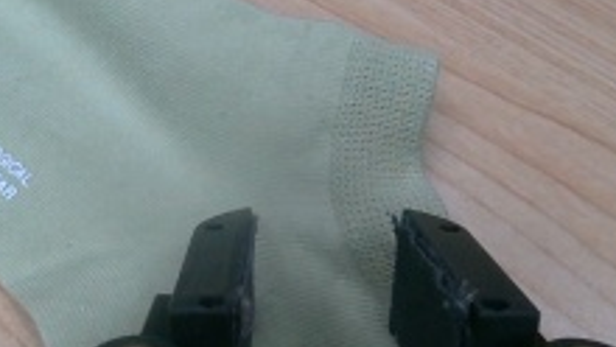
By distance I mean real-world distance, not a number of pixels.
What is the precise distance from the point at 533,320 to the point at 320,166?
0.173 feet

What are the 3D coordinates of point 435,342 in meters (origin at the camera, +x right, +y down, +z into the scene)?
(0.016, 0.022, 0.078)

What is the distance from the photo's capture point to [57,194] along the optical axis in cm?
12.0

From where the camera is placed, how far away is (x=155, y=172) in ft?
0.406

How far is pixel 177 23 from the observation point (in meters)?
0.139

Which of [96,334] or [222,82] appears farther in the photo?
[222,82]

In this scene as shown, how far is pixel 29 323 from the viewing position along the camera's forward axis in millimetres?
106

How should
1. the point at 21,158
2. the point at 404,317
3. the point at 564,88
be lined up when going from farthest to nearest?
the point at 564,88 → the point at 21,158 → the point at 404,317

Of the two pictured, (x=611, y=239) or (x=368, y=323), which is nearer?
(x=368, y=323)

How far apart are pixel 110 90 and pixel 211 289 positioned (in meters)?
0.076

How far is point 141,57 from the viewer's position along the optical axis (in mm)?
136

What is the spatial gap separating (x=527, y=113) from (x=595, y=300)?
44mm

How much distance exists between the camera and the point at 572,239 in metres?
0.124

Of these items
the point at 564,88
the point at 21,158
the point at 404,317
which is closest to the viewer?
the point at 404,317

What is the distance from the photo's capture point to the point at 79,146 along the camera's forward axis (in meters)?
0.126

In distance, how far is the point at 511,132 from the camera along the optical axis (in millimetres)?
136

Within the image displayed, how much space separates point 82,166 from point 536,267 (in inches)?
3.66

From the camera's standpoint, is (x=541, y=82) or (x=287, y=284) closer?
(x=287, y=284)

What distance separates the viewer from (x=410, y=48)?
0.135 metres

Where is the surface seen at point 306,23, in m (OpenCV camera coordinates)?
(-0.001, -0.034, 0.142)

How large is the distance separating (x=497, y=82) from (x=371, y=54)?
0.101 ft

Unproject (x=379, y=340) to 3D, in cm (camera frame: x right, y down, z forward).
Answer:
(1.1, 2.6, 9.3)
